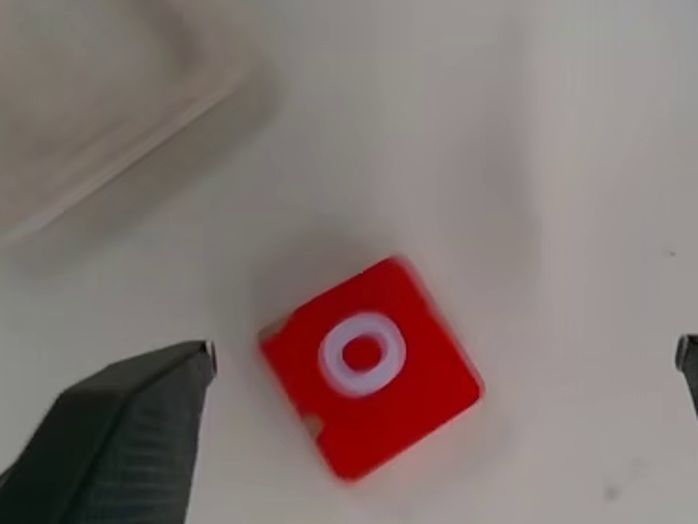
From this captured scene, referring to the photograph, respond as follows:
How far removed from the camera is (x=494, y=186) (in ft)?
0.540

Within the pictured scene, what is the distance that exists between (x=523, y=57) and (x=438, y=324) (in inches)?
2.90

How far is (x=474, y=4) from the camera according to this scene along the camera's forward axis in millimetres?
177

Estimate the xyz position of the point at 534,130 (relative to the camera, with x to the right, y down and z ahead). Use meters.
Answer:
(0.043, -0.031, 0.170)

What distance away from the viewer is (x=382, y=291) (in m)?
0.144

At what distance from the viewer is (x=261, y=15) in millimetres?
168

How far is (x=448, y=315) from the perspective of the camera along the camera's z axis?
0.155m

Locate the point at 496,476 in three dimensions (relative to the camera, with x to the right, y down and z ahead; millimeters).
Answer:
(30, 44, 148)

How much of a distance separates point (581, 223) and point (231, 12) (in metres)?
0.091

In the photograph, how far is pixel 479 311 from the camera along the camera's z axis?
15.6 cm

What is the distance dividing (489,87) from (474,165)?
0.021 m

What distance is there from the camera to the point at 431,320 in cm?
14.2

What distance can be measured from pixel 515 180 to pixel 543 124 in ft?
0.055

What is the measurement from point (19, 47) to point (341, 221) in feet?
0.249

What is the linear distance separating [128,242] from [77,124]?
0.089 ft

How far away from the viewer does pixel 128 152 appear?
0.514 ft

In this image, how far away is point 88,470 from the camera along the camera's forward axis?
66mm

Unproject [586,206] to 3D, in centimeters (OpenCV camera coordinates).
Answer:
(5.5, -1.3, 16.6)
